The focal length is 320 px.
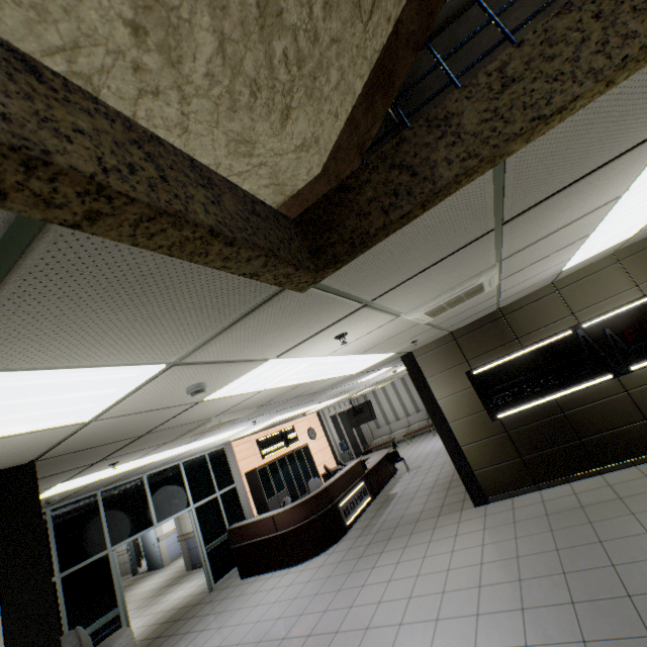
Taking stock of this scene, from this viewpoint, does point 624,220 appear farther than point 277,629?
No

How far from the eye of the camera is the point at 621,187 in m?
2.39

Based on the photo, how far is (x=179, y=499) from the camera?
866 cm

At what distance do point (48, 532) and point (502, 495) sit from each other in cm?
888

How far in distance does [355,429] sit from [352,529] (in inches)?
426

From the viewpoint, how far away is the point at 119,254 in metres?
0.97

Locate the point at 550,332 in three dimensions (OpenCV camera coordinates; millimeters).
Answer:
(4242, 161, 6047)

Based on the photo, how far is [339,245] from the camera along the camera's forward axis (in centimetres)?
139

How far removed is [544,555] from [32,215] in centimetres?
591

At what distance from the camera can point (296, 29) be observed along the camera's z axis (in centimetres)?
93

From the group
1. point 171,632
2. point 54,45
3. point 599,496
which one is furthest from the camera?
point 171,632

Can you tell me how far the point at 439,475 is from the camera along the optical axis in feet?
30.9

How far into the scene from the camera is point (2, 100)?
0.56 m

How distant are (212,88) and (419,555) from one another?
6.84 metres

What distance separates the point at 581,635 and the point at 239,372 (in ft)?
12.9

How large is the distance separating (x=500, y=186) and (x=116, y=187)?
1663 mm

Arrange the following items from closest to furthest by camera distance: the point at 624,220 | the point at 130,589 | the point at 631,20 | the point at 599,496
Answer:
the point at 631,20 → the point at 624,220 → the point at 599,496 → the point at 130,589

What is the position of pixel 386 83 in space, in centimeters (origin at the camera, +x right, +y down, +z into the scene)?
(26, -99, 133)

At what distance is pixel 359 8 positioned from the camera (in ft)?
3.44

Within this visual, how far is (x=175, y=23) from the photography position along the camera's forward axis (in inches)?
28.2

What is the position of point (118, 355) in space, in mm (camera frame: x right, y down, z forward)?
(-1002, 156, 1584)

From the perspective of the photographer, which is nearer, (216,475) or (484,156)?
(484,156)

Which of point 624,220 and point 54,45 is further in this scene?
point 624,220
